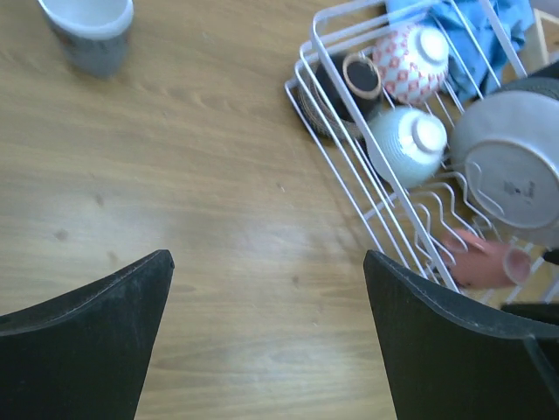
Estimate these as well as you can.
measured fingertip distance to the mug at x=492, y=264 (centimeters) = 35.5
the cup at x=90, y=28 left or right of hand = left
fingertip-to-red-patterned bowl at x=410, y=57 distance (centimeters) = 41.2
